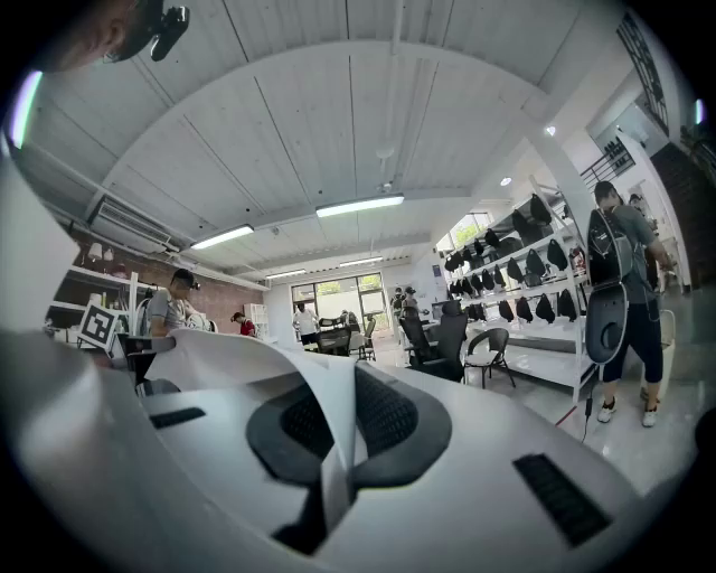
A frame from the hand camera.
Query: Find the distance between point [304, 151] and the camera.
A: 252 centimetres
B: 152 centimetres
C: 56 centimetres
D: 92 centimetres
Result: B
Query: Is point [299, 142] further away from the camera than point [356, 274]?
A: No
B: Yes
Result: A
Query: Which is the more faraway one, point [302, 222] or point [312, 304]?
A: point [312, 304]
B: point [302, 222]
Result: A
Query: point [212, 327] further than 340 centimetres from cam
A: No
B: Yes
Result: A
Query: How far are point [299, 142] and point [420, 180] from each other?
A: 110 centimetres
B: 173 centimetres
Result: B
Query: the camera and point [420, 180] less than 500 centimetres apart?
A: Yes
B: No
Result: A
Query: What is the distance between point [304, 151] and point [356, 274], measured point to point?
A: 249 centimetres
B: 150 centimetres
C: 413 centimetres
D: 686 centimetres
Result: C
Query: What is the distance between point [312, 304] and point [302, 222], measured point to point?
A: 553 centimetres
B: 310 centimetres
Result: B
